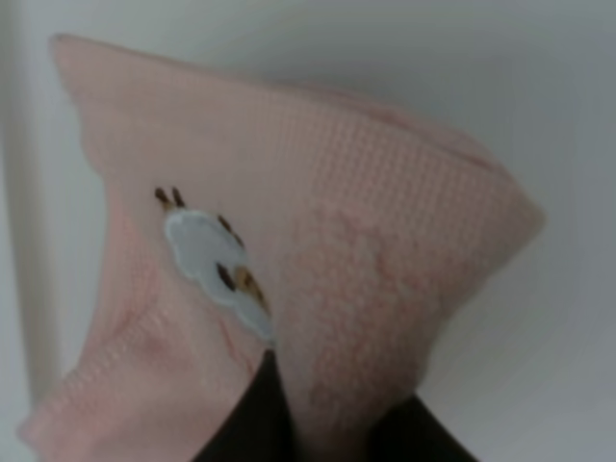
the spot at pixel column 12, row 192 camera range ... 239 millimeters
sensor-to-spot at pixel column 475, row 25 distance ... 207 millimeters
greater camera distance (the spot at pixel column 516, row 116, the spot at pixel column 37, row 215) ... The spot at pixel column 37, row 215
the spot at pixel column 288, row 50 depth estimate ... 218 millimeters
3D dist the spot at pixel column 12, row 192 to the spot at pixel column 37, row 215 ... 14 millimeters
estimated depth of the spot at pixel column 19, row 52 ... 235 millimeters
